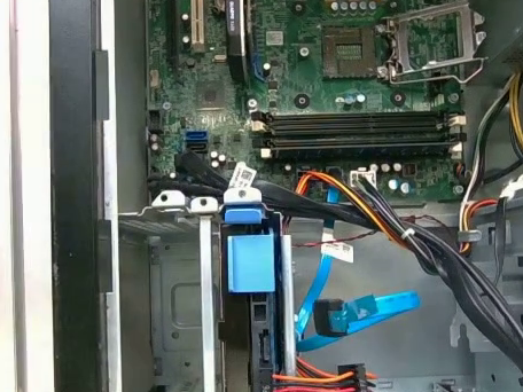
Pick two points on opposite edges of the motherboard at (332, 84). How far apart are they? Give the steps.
Real span: about 24.1 cm
Edges: (148, 84), (460, 84)
Apparent span = 460 - 148 = 312 px
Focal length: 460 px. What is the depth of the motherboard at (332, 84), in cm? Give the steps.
Depth = focal length * real span / apparent span = 460 * 24.1 / 312 = 35.5 cm
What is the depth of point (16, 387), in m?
0.364
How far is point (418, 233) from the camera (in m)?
0.296
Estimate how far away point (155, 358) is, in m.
0.359
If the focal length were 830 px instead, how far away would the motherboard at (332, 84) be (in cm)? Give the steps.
Depth = focal length * real span / apparent span = 830 * 24.1 / 312 = 64.1 cm
